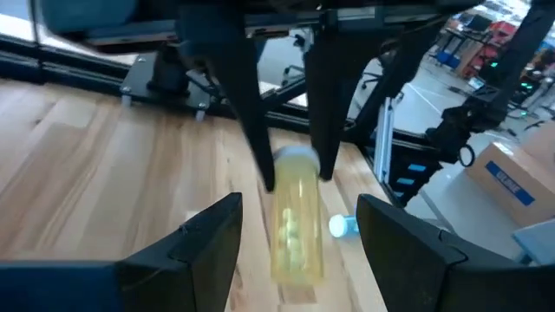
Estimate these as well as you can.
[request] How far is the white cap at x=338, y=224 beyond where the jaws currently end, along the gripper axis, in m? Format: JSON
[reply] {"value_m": 0.204}
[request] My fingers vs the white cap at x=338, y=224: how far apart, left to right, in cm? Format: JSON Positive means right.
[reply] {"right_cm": 6.3}
